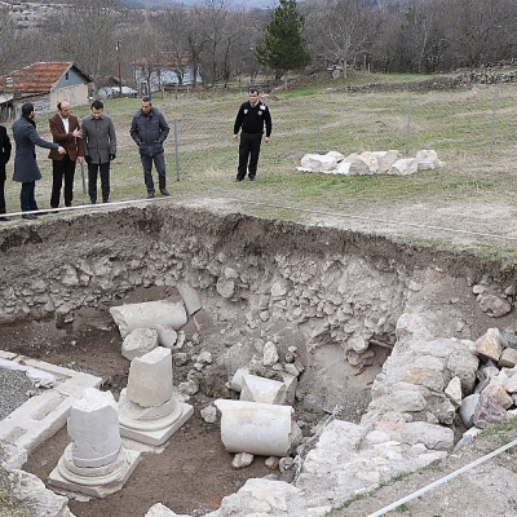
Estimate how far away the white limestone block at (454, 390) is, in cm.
716.8
